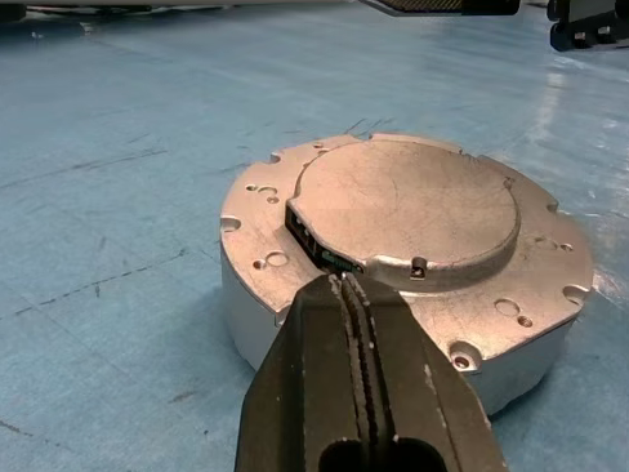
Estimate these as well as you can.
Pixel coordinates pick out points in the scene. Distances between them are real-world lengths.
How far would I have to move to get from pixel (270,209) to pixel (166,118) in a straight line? 19.3 cm
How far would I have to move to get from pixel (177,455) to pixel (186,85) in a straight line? 30.9 cm
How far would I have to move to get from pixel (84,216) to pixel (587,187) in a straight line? 24.0 cm
